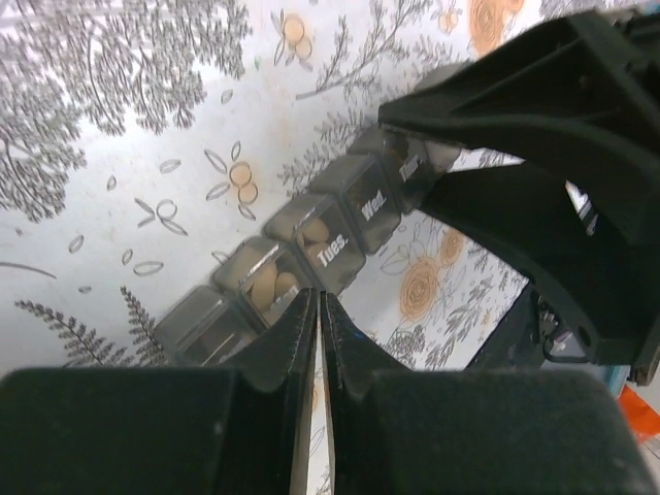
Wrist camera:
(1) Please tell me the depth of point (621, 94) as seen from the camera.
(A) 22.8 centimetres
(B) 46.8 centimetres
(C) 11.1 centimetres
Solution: C
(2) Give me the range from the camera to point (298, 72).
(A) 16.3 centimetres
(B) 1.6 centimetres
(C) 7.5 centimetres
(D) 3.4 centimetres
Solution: A
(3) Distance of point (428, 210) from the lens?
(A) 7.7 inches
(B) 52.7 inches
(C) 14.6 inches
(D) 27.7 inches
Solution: A
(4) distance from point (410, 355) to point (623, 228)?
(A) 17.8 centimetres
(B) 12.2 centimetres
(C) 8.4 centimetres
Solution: A
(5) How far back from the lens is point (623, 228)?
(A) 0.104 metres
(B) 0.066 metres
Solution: A
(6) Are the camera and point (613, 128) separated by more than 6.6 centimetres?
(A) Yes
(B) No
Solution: A
